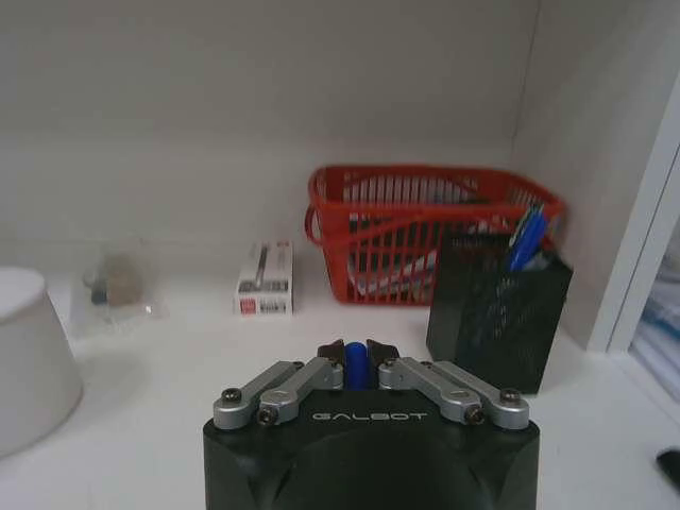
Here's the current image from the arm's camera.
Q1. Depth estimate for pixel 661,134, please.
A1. about 292 mm

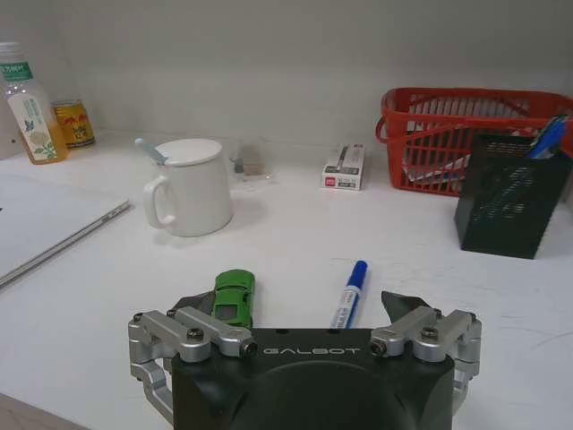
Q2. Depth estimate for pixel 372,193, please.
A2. about 505 mm

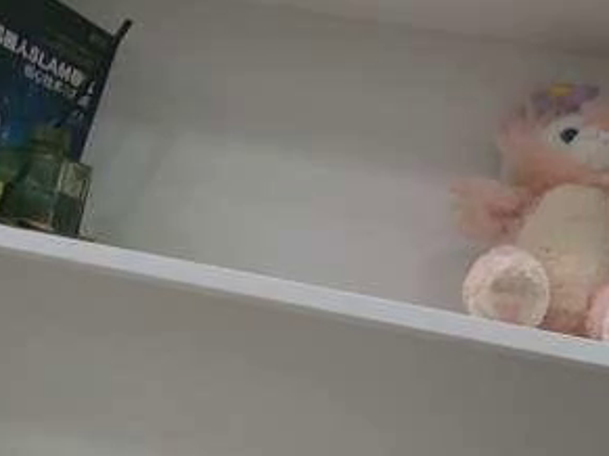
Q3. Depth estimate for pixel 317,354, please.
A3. about 902 mm

